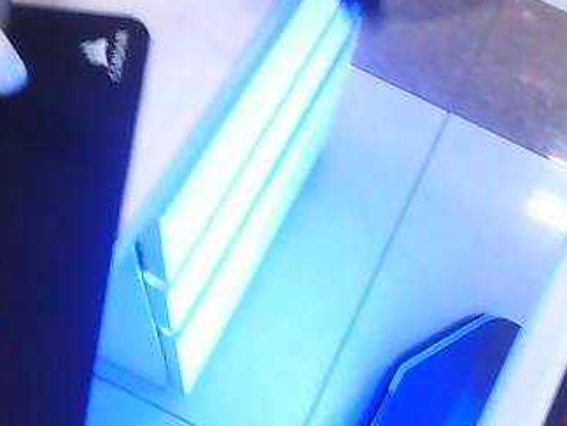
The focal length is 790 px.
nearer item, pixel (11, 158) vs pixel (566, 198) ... Pixel (11, 158).
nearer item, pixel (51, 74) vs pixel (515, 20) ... Pixel (51, 74).
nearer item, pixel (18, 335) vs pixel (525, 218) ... Pixel (18, 335).
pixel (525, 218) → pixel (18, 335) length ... 0.963 m.
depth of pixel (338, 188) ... 1.202 m.
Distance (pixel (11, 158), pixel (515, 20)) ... 1.111 m.
